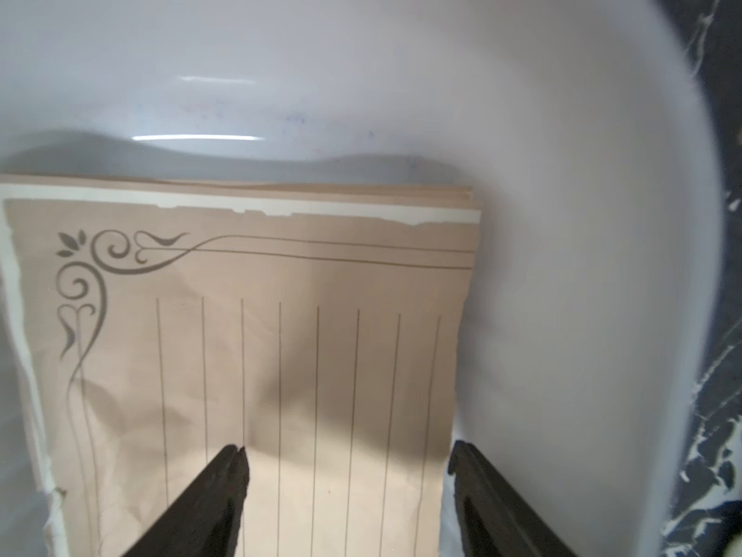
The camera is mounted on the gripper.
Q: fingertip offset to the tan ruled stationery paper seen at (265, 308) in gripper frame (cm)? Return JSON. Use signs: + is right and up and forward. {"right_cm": -2.8, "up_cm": 3.7, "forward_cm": 2.1}
